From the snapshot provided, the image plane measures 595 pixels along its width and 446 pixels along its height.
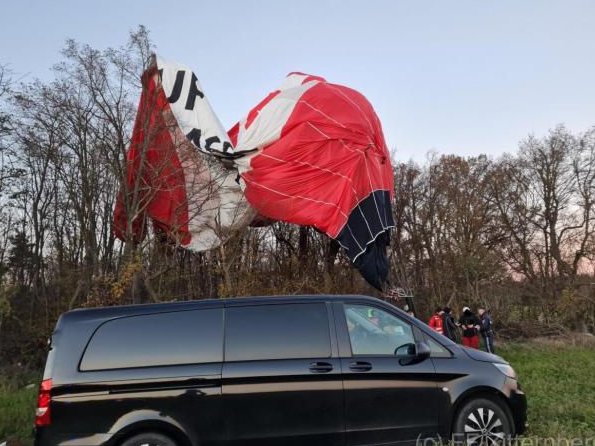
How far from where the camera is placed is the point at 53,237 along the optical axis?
2526cm

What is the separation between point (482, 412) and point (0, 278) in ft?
41.3

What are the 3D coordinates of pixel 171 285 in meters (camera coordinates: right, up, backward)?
(-5.05, -2.51, -21.49)

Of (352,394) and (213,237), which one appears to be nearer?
(352,394)

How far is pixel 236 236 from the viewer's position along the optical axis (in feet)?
67.3

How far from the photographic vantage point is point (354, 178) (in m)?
18.2

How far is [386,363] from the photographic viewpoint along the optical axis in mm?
5148

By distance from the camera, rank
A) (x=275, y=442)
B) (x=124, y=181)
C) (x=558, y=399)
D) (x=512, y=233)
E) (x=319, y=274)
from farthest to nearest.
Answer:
1. (x=512, y=233)
2. (x=319, y=274)
3. (x=124, y=181)
4. (x=558, y=399)
5. (x=275, y=442)

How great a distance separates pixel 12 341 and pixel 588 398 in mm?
15554

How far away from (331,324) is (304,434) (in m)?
1.02

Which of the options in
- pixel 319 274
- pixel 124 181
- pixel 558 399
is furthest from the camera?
pixel 319 274

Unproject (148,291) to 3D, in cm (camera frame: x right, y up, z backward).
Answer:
(-524, -241, -1883)

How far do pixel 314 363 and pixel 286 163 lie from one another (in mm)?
13998

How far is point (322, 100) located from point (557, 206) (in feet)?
65.8

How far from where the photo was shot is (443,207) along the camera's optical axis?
3530 cm

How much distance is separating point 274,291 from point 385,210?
191 inches

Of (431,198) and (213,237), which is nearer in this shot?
(213,237)

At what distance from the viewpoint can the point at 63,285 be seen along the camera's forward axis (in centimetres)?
2037

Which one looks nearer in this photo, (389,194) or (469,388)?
(469,388)

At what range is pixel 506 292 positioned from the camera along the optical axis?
3050 cm

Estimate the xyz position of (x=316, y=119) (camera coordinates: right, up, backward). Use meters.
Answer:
(0.68, 3.68, -19.03)

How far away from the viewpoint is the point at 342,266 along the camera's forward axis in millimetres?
23889

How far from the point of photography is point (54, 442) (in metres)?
4.40
